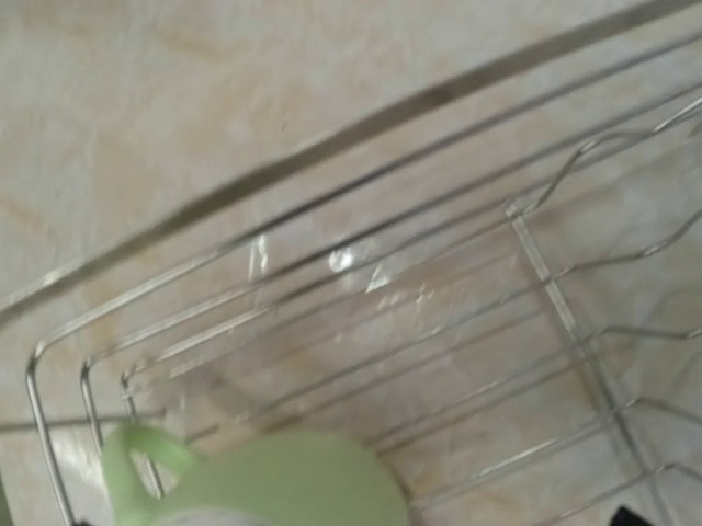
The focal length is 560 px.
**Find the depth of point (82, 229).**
Around 29.9 cm.

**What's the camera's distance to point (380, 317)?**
Roughly 25.9 cm from the viewpoint.

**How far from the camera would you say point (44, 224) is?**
About 30.4 cm from the camera.

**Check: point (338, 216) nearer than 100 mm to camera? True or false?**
false

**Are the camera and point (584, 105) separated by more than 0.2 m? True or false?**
true

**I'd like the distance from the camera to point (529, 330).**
Somewhere near 24.7 cm.

